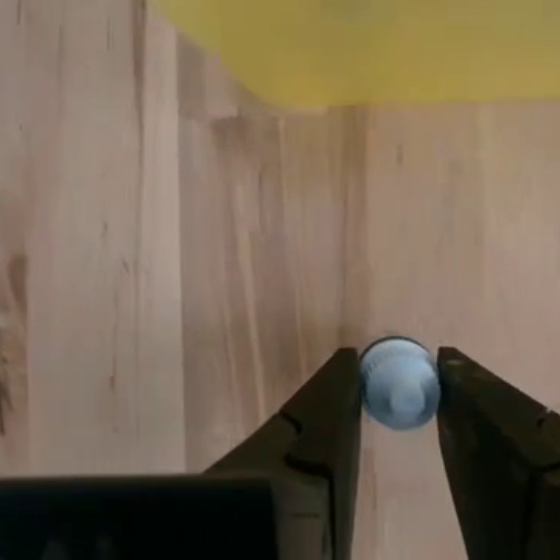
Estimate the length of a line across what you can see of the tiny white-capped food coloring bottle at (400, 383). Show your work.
True span ≈ 1.9 cm
Edge pixels: (396, 336), (404, 430)
Apparent span = √((404 − 396)² + (430 − 336)²) = 94 px
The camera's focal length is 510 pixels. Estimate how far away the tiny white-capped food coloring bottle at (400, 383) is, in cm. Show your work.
Distance from the camera = focal length × true span ÷ apparent span = 510 × 1.9 ÷ 94 = 10.3 cm
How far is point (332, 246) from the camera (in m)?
0.146
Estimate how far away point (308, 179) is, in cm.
14.7
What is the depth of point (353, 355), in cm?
10.0
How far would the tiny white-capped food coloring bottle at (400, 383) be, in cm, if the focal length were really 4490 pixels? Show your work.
Distance from the camera = focal length × true span ÷ apparent span = 4490 × 1.9 ÷ 94 = 90.8 cm
